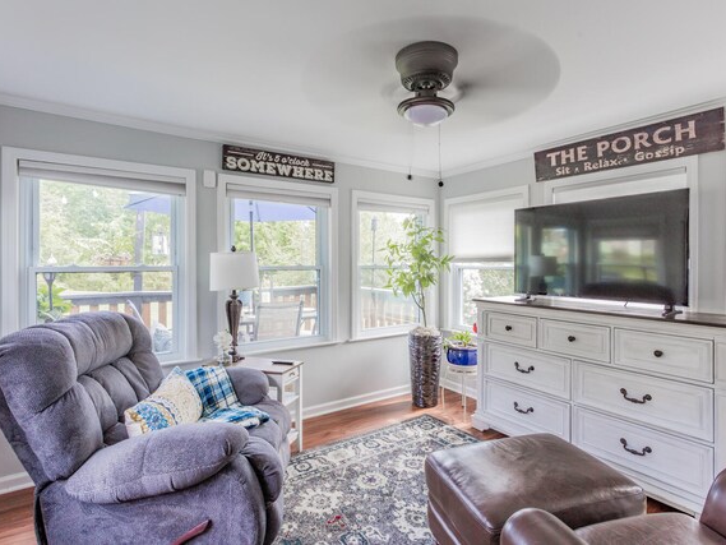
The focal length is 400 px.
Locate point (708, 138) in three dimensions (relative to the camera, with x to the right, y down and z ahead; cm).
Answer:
(210, -81, 234)

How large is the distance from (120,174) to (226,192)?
2.27ft

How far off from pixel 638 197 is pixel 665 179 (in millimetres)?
447

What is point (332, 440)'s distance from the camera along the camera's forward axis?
9.98 feet

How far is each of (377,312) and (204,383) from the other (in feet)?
6.71

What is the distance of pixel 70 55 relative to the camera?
78.0 inches

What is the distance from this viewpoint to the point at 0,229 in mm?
2459

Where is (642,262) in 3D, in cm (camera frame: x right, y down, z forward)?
(170, -6, 236)

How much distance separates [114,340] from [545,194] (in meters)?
3.17

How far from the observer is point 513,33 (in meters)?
1.69

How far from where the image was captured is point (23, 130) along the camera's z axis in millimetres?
2526

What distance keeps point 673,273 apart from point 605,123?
46.0 inches

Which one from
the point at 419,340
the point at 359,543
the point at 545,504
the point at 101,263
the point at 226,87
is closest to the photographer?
the point at 545,504

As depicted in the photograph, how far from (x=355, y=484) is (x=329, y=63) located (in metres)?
2.34

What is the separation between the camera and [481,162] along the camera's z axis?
12.4 feet

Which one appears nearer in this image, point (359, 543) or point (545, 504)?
point (545, 504)

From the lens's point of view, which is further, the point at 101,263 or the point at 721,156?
the point at 101,263

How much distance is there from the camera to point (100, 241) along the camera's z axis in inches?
112

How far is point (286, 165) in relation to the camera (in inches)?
134

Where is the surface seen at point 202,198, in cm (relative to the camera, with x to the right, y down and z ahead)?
(-120, -56, 309)

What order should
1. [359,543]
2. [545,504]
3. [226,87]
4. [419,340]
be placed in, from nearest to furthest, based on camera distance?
[545,504], [359,543], [226,87], [419,340]

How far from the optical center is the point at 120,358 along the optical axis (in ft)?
7.11
